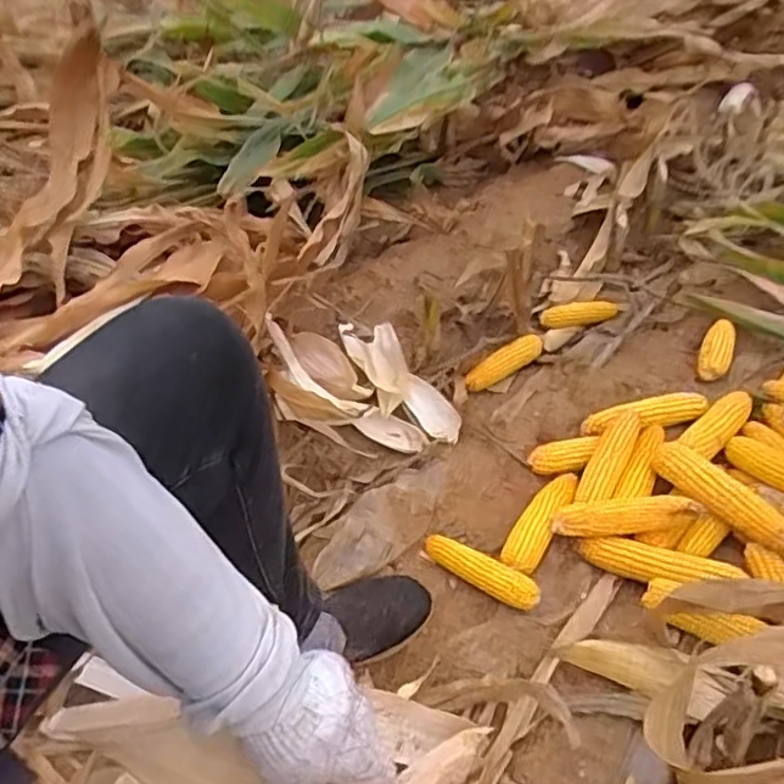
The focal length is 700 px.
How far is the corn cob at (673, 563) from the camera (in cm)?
88.5
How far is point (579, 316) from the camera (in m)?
1.36
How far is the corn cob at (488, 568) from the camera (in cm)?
89.2
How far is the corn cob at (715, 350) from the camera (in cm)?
120.0
